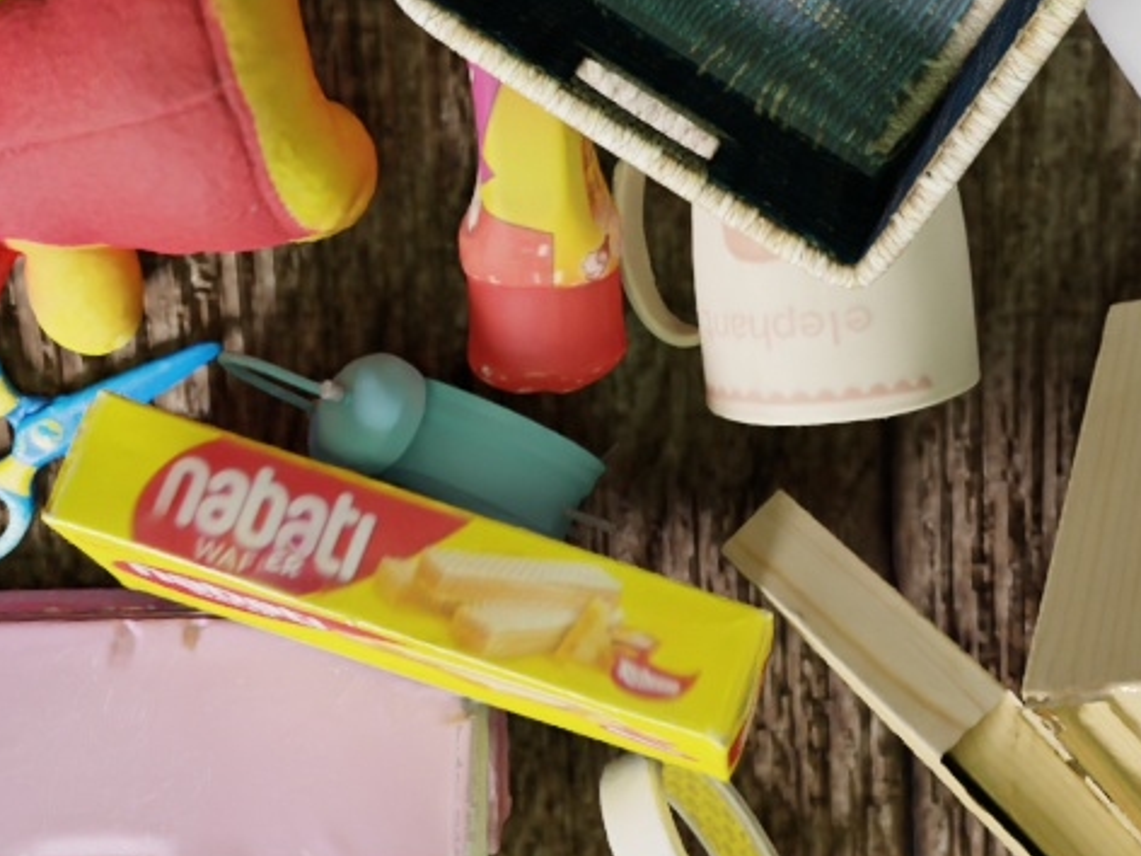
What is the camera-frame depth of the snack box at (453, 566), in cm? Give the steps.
Edge pixels: (58, 469), (756, 699)
Physical size across the line of sight ≈ 21.2 cm
Apparent size = √((756 - 58)² + (699 - 469)²) = 735 px
Focal length ≈ 2220 px
Distance = focal length · physical size / apparent size = 2220 · 21.2 / 735 = 64.0 cm
